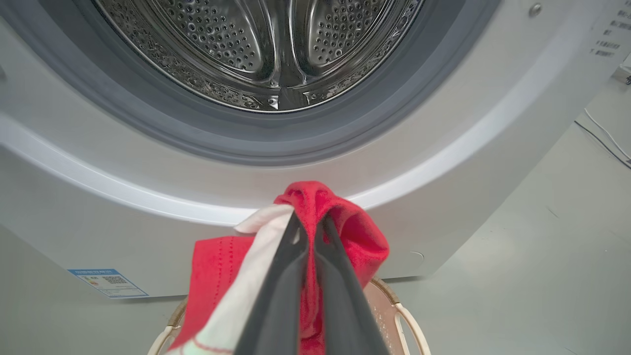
Which of the two, the blue label at column 108, row 281 or pixel column 557, row 173, is further from the camera? Answer: pixel column 557, row 173
Compare the depth of pixel column 442, row 243 and pixel column 313, row 138; which is closer to the camera? Answer: pixel column 313, row 138
Between pixel column 530, row 98 and pixel column 463, row 27, which is nearer the lens? Answer: pixel column 463, row 27
At what distance from the camera does pixel column 384, row 172 appear in cm? Answer: 25.9
Along the viewing direction, how far away is pixel column 473, row 120 in cm? Answer: 22.0
